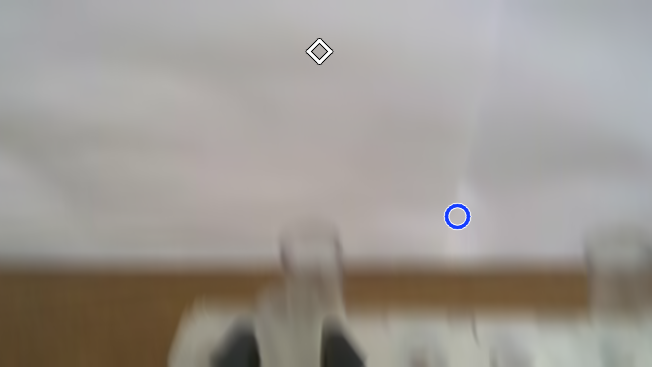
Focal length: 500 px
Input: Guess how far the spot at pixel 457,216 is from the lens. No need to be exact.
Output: 297 mm
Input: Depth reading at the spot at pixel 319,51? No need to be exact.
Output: 243 mm
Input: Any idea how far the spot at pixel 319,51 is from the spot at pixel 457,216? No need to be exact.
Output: 127 mm
